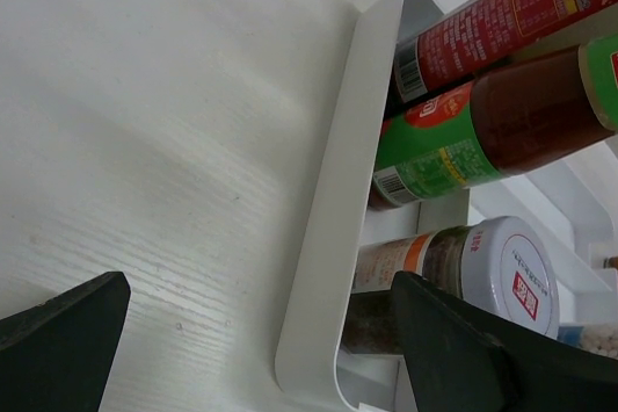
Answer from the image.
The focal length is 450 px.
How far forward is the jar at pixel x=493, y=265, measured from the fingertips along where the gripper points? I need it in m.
0.018 m

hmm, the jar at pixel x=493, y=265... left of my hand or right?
Right

